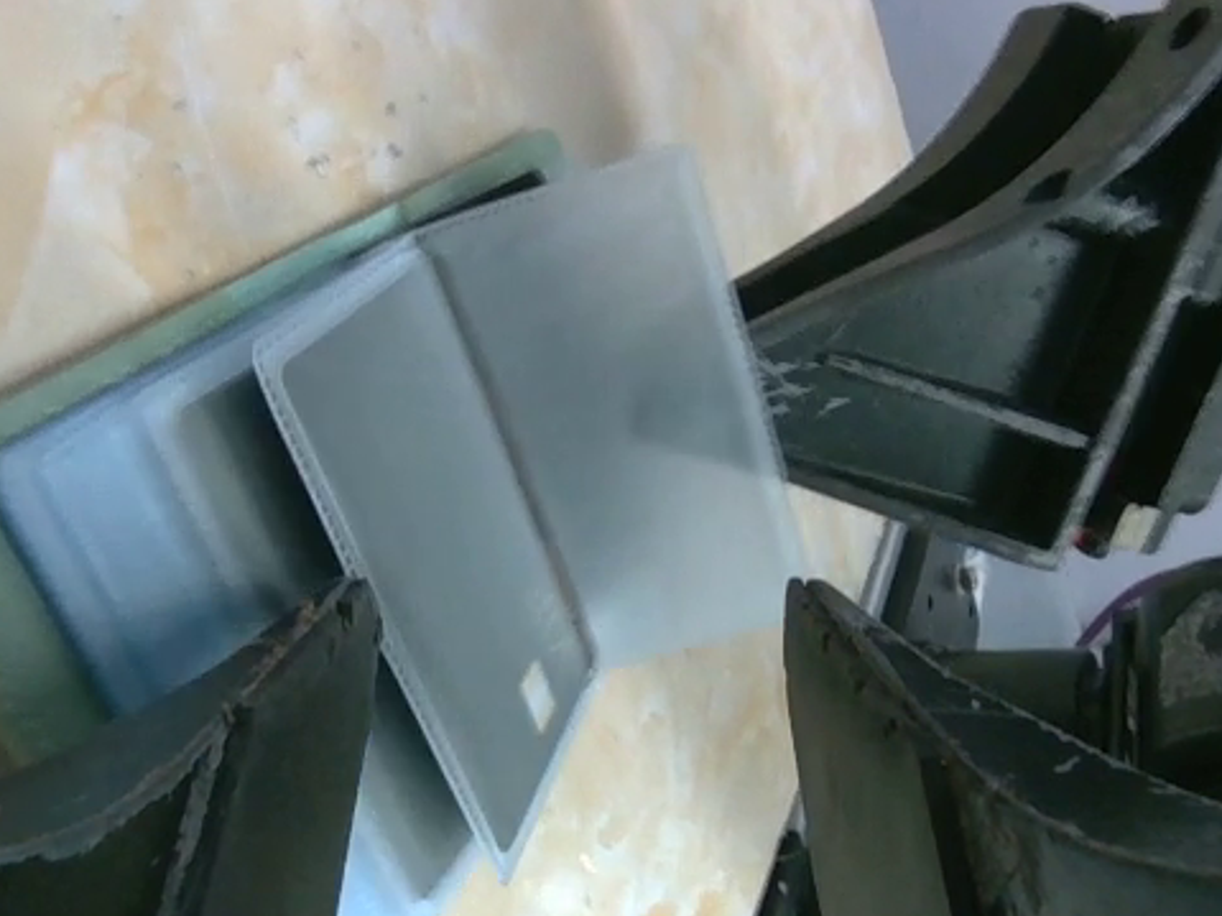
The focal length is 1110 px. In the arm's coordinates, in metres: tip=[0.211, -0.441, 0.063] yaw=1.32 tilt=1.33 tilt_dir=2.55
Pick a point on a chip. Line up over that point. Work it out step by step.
Chip: at (537, 695)
Going straight down, the gripper lands at: (423, 624)
Offset right in the image ≈ 0.029 m
Offset up in the image ≈ -0.008 m
Image right, in the arm's axes = (cos(yaw), sin(yaw)) = (cos(1.32), sin(1.32)) = (0.248, 0.969)
Image up, in the arm's axes = (-sin(yaw), cos(yaw)) = (-0.969, 0.248)
Move = offset right × image right + offset up × image up = 0.029 × (0.248, 0.969) + (-0.008) × (-0.969, 0.248) = (0.015, 0.026) m
New position = tip + move = (0.211, -0.441) + (0.015, 0.026) = (0.226, -0.415) m
Length of the move = √(0.015² + 0.026²) = 0.030 m
Lined up before the move (within 0.02 m)? 0.030 ≥ 0.02, so no
